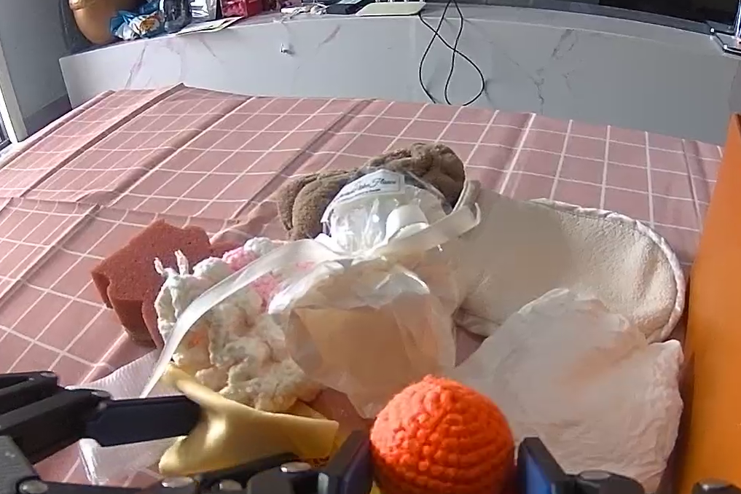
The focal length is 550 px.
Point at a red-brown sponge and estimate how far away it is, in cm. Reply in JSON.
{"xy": [126, 280], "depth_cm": 27.7}
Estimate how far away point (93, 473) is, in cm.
20.2
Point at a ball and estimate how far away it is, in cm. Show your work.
Pixel: (441, 441)
Edge pixels: (378, 414), (502, 487)
Size in the image = √((502 - 378)² + (487 - 414)²) = 144 px
Real size ≈ 3.5 cm
Depth = focal length · real size / size in the image = 550 · 3.5 / 144 = 13.4 cm
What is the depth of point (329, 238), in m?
0.235
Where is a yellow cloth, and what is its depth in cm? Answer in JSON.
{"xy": [231, 434], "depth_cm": 19.1}
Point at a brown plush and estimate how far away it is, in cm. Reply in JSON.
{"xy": [304, 197], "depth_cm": 29.6}
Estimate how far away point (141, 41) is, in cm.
165.3
